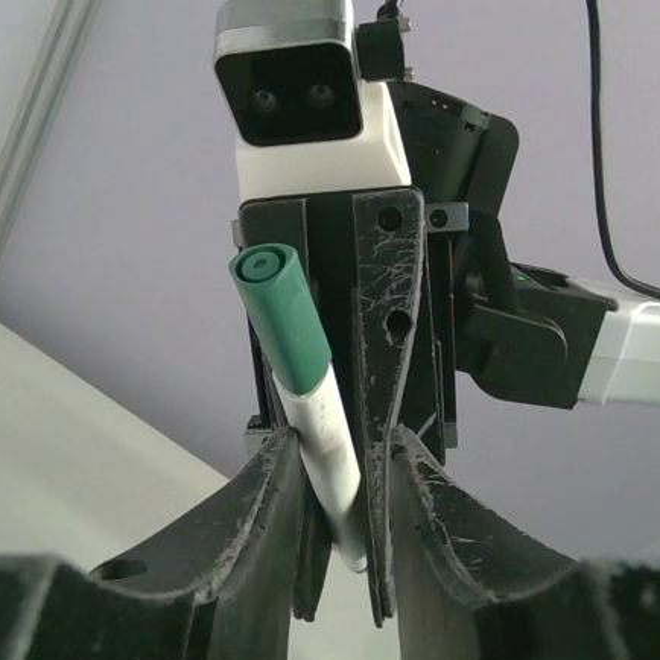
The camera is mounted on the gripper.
1. Fingertips to the green cap, what's the distance?
50 mm
